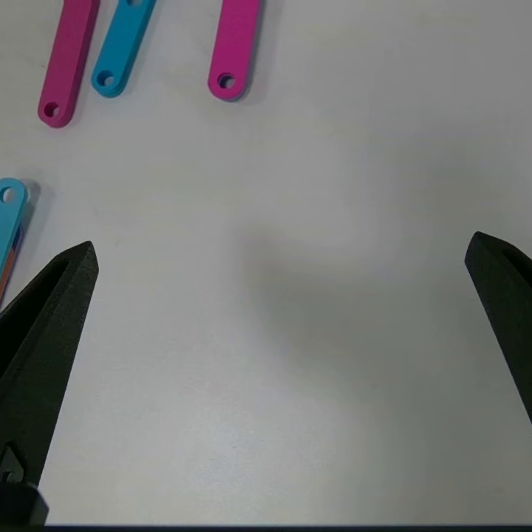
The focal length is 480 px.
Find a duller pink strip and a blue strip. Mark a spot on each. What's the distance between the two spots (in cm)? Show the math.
Duller pink strip: pixel (236, 35), depth ≈ 25.3 cm
Blue strip: pixel (125, 58), depth ≈ 26.6 cm
Offset across the image ≈ 6.2 cm
Depth offset = 26.6 - 25.3 = 1.3 cm
Total distance = √(offset across the image² + depth offset²) = √(6.2² + 1.3²) = 6.3 cm
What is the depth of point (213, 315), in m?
0.247
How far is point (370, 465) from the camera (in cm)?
22.5
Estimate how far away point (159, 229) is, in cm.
25.8
